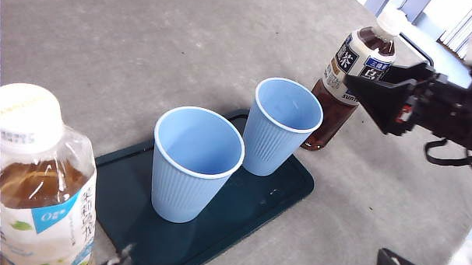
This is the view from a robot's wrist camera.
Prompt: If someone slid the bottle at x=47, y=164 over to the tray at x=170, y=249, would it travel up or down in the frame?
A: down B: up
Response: A

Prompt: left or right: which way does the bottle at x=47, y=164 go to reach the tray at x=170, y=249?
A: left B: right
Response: B

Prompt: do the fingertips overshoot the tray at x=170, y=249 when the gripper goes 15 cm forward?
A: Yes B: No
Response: B

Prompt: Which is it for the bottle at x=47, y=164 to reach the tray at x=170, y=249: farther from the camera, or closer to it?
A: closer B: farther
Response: B

